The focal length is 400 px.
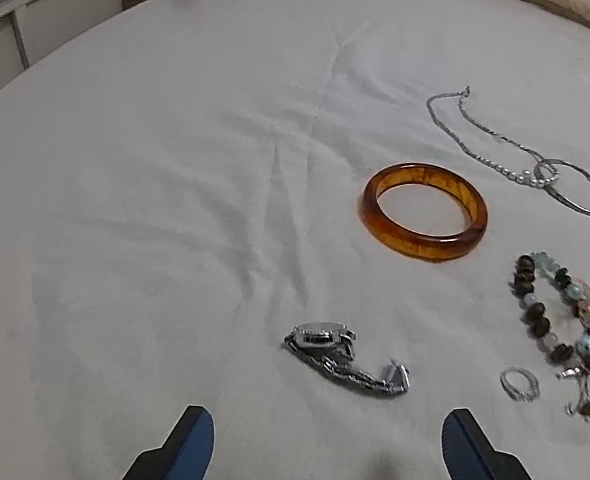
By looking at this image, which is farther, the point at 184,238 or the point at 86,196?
the point at 86,196

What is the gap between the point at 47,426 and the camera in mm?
146

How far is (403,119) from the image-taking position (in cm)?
31.8

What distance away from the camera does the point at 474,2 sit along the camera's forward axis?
0.803 metres

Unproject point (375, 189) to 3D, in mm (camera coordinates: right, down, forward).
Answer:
(48, -31, 239)

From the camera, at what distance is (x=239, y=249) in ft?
0.709

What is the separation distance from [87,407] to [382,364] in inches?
5.38

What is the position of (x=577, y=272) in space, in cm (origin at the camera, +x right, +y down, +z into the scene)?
(17.3, 1.3, 20.3)

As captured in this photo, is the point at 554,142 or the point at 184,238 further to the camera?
the point at 554,142

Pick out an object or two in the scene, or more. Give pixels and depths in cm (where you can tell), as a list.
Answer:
- amber bangle (423, 222)
- beaded bracelet (561, 315)
- silver chain necklace (481, 138)
- silver watch (347, 358): 16.7 cm

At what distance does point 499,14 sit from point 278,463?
991 mm

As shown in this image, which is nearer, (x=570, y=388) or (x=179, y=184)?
(x=570, y=388)

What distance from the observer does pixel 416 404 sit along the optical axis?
0.152 m

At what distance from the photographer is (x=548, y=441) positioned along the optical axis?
0.135 metres

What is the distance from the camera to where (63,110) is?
377 millimetres

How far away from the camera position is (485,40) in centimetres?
53.7

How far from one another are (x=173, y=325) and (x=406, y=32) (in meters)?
0.522

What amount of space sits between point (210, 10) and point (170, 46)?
0.697 feet
